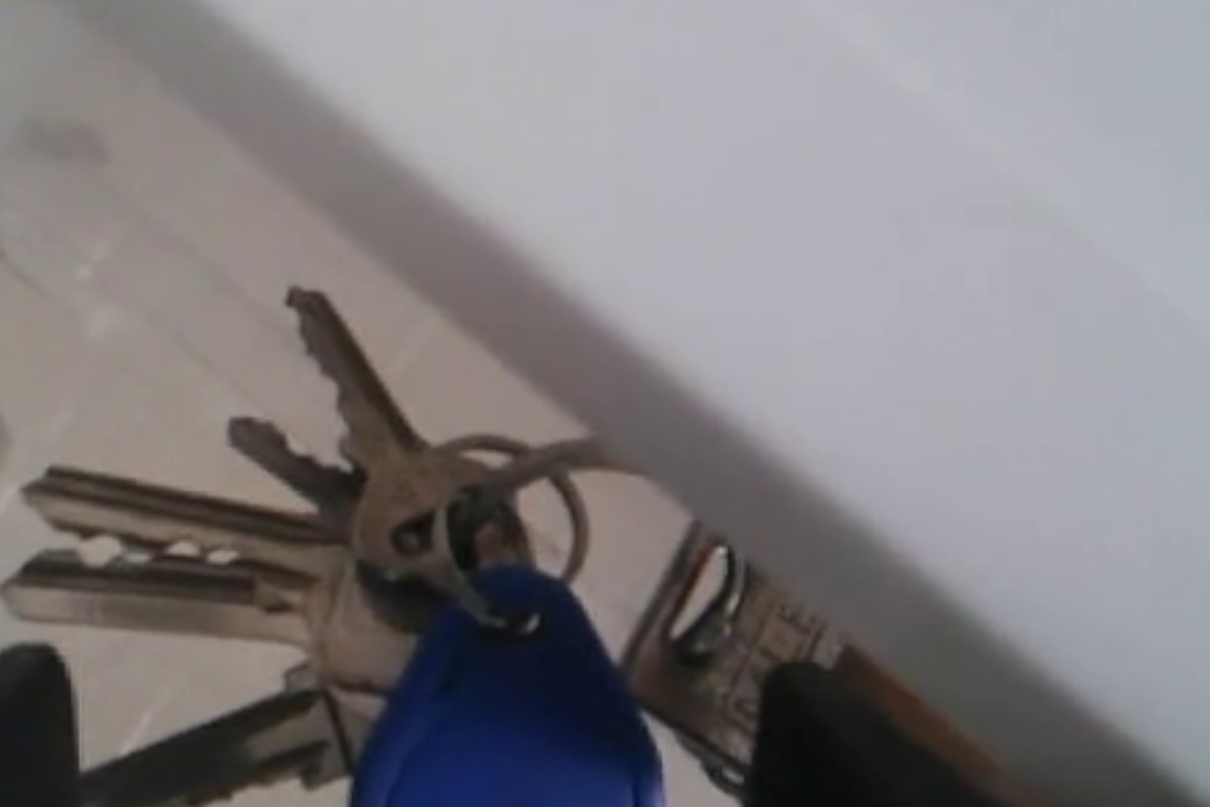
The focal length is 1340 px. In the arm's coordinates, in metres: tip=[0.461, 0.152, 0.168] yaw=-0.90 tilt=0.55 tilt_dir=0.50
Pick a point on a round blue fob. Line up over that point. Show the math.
Round blue fob: pixel (505, 786)
Going straight down, the gripper lands at: (422, 737)
Error right in the picture ≈ 0.008 m
Error up in the picture ≈ -0.004 m
Picture right, in the arm's axes = (cos(yaw), sin(yaw)) = (cos(-0.90), sin(-0.90)) = (0.622, -0.783)
Picture up, in the arm's axes = (-sin(yaw), cos(yaw)) = (0.783, 0.622)
Move = error right * picture right + error up * picture up = 0.008 * (0.622, -0.783) + (-0.004) * (0.783, 0.622) = (0.002, -0.009) m
Target = tip + move = (0.461, 0.152) + (0.002, -0.009) = (0.463, 0.143) m
Distance to move = sqrt(0.002^2 + (-0.009)^2) = 0.009 m
Lined up already (within 0.02 m)? 0.009 < 0.02, so yes
